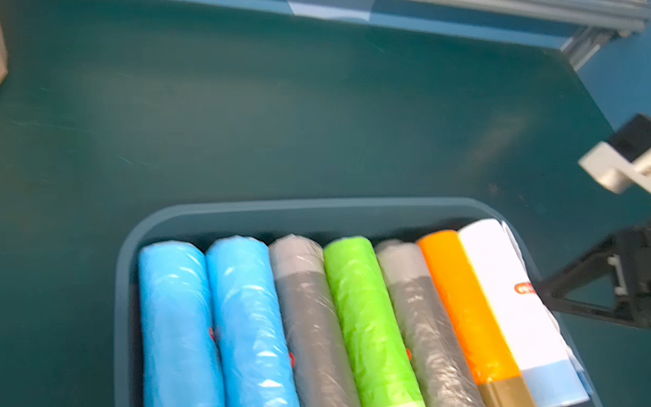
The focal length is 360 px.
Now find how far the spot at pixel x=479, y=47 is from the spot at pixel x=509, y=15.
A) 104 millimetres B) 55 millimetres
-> B
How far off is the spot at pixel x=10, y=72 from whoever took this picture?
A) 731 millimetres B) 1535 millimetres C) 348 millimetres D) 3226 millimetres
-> C
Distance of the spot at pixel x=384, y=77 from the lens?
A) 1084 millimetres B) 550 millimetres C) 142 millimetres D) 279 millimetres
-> B
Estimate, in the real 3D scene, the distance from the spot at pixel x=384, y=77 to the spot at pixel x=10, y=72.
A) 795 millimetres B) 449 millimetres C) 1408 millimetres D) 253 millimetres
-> B
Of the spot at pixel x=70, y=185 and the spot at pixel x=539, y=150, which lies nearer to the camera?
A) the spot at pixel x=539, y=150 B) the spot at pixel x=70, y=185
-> B
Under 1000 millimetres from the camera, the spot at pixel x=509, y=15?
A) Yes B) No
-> A
